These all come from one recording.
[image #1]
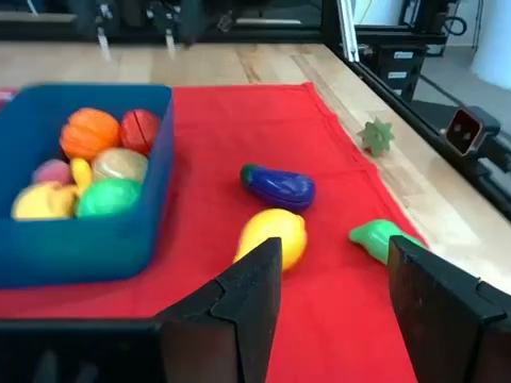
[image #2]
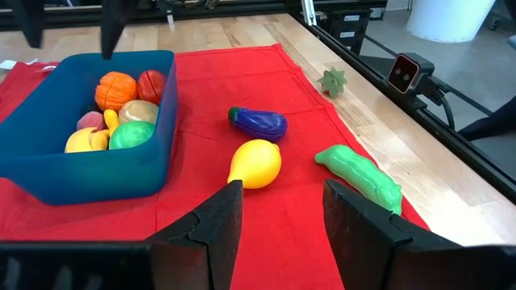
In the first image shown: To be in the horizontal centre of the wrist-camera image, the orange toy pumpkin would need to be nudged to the right.
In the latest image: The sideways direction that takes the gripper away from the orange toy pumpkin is right.
